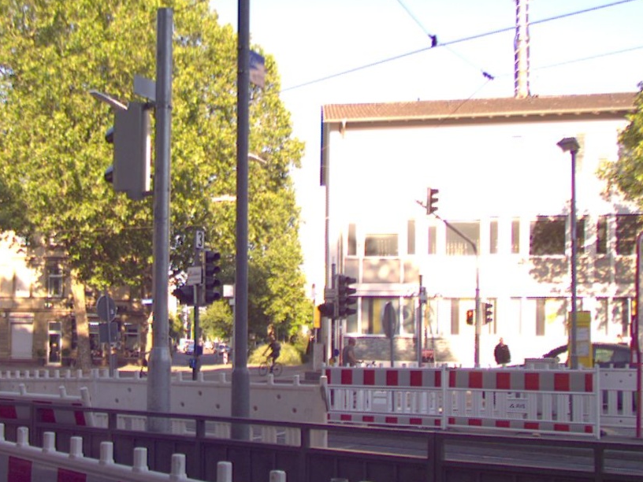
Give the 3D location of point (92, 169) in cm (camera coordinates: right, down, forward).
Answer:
(-998, -313, 3374)

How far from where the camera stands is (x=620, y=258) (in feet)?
130

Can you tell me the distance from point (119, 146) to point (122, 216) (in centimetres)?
2960

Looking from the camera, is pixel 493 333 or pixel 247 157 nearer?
pixel 247 157

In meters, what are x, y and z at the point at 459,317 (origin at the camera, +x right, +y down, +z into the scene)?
(6.43, 3.64, 39.73)

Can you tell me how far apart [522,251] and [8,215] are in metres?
24.7

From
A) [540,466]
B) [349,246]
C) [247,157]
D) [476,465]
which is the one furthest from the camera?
[349,246]

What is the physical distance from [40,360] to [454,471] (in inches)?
1800

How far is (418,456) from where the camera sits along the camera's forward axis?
10898 mm

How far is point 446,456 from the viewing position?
11.2 m

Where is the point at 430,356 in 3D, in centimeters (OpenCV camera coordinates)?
(475, 505, 3658)

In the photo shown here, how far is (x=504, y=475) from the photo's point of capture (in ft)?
31.1

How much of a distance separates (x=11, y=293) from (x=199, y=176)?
2063cm

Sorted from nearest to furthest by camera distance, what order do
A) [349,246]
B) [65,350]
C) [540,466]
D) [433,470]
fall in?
1. [433,470]
2. [540,466]
3. [349,246]
4. [65,350]

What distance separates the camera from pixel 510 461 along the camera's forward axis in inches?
453

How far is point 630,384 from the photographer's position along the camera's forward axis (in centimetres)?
1331

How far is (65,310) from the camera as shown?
5090cm

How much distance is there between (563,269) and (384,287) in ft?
26.5

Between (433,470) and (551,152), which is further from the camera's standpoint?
(551,152)

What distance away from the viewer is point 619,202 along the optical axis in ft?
131

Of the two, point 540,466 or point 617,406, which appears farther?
point 617,406

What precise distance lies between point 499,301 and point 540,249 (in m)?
4.53

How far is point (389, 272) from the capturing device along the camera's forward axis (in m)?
39.5
